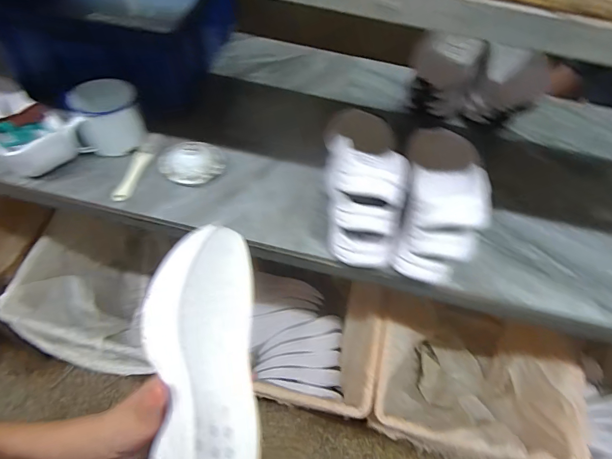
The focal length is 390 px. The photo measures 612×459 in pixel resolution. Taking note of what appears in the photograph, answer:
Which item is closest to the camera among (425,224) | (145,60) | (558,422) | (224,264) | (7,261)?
(224,264)

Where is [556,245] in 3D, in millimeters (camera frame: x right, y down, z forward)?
(435, 29, 675)

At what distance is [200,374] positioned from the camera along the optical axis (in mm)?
373

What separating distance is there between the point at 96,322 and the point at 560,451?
121.2 cm

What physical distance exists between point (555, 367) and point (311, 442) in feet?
2.590

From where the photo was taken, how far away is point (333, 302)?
1.482 meters

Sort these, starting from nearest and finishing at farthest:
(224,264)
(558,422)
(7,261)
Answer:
(224,264)
(558,422)
(7,261)

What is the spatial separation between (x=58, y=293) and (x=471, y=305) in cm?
100.6

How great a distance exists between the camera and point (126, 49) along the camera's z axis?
77.9cm

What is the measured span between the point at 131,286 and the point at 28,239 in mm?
367

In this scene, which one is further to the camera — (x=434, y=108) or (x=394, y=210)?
(x=434, y=108)

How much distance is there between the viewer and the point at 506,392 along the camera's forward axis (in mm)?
1082

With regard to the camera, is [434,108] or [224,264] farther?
[434,108]

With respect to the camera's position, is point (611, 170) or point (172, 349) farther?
point (611, 170)

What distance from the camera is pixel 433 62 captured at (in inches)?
33.16

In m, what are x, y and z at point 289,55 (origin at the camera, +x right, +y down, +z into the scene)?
(-0.044, -0.453, 1.011)

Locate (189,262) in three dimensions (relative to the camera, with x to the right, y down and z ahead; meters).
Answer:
(-0.115, 0.032, 0.382)

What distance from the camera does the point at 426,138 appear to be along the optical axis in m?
0.703

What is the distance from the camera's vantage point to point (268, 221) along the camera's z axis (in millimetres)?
646

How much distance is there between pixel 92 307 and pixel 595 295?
47.78 inches

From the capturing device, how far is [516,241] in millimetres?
660

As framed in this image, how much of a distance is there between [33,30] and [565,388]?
1.352m

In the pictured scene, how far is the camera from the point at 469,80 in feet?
2.781
